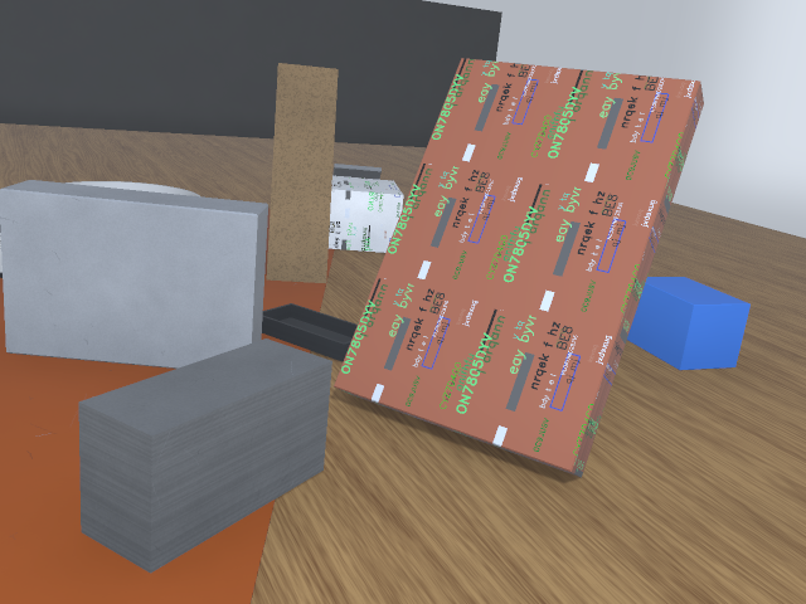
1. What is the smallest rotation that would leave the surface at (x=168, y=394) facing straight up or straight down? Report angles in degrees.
0
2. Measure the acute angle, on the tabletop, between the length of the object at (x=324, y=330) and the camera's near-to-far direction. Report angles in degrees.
58
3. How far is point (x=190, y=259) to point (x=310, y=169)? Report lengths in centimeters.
19.8
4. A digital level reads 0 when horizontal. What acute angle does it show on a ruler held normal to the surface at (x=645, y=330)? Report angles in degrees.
0
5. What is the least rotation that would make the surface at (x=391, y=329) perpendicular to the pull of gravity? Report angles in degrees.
60
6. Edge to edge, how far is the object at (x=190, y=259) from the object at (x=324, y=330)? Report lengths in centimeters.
2.4
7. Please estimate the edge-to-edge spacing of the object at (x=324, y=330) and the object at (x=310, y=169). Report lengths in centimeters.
8.1
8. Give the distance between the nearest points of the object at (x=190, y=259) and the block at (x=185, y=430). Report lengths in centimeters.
6.9
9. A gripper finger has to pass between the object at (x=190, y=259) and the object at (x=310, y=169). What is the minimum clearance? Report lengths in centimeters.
14.0
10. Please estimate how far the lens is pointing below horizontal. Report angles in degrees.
17
